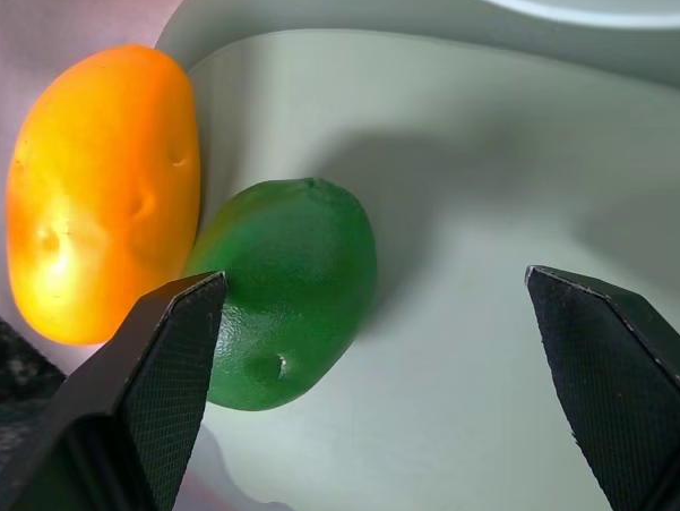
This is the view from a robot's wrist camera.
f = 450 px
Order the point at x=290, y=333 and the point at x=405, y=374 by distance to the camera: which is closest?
The point at x=290, y=333.
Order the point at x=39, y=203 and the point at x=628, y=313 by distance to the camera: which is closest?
The point at x=628, y=313.
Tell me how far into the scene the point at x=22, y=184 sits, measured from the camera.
Approximately 5.4 inches.
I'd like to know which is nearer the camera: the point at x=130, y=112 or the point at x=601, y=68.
The point at x=601, y=68.
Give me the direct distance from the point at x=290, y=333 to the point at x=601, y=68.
Approximately 4.0 inches.
